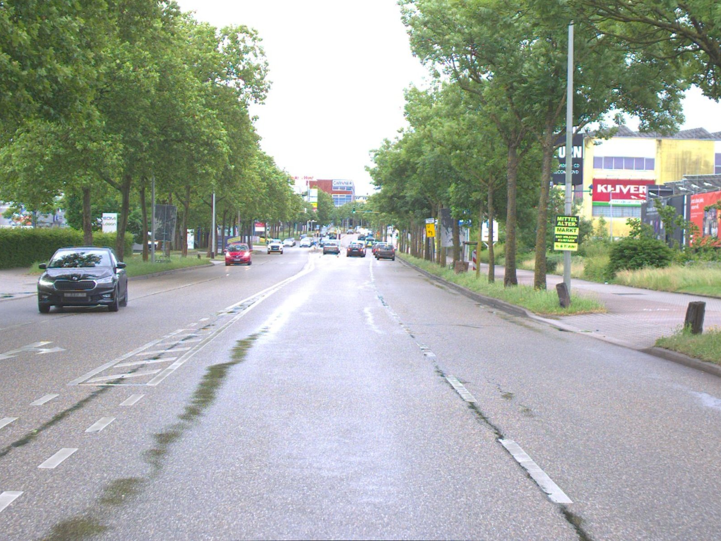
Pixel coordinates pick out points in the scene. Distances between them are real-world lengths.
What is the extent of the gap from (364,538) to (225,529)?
2.57ft

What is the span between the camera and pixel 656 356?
71.9 feet

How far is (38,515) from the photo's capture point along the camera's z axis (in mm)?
8579

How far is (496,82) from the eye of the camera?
4865 centimetres

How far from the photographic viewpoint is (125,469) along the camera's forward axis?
10.5 m

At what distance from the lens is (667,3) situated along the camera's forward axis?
2141 centimetres

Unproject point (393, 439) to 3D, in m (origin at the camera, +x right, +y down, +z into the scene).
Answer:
(0.26, 1.33, 12.26)

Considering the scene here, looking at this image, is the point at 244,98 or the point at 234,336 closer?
the point at 234,336

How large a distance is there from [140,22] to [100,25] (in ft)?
5.15

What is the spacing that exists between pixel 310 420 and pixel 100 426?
1846 millimetres

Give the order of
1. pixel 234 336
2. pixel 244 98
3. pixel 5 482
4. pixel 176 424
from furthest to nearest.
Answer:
pixel 244 98 → pixel 234 336 → pixel 176 424 → pixel 5 482

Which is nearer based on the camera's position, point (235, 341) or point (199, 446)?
point (199, 446)

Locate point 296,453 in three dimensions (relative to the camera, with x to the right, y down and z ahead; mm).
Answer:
(-462, 1318, 11217)

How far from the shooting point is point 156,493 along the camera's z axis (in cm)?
940

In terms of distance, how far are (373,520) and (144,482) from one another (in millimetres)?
1865

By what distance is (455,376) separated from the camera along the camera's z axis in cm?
1809

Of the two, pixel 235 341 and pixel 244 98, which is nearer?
pixel 235 341

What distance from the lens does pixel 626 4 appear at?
21.1 m

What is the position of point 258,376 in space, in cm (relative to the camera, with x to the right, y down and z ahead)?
(-115, 119, 1746)

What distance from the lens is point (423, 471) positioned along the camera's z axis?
10544 millimetres

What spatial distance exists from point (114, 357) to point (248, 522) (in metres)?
11.8

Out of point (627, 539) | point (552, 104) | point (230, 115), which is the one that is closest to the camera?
point (627, 539)

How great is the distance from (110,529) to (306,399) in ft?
22.2
